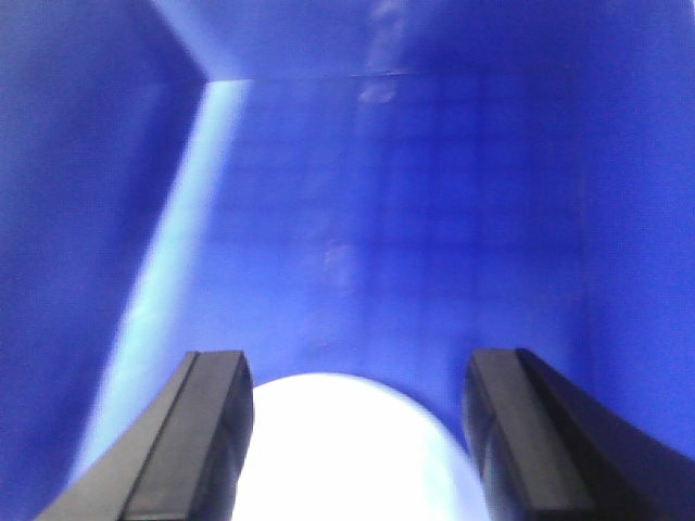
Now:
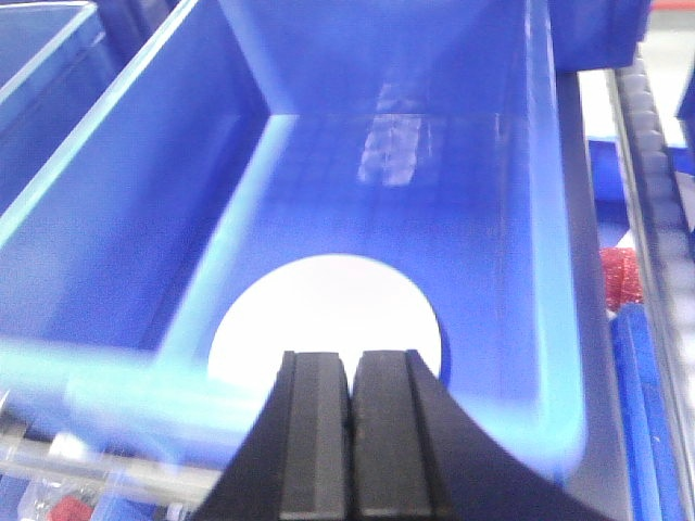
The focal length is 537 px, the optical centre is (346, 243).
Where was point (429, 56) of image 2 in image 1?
out of view
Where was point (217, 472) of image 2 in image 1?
out of view
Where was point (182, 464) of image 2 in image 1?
out of view
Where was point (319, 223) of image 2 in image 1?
[292, 283]
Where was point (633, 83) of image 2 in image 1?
out of view
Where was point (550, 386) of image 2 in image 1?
out of view
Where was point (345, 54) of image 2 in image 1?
out of view
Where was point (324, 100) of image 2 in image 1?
[285, 57]
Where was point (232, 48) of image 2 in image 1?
out of view
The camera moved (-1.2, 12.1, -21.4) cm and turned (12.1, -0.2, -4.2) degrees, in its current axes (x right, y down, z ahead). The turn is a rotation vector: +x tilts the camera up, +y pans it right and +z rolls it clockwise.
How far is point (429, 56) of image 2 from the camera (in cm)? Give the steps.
Match in image 1: out of view, so can't triangulate
Estimated depth ~ 59.1 cm
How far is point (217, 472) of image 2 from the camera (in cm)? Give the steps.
Match in image 1: out of view, so can't triangulate
Estimated depth ~ 38.1 cm
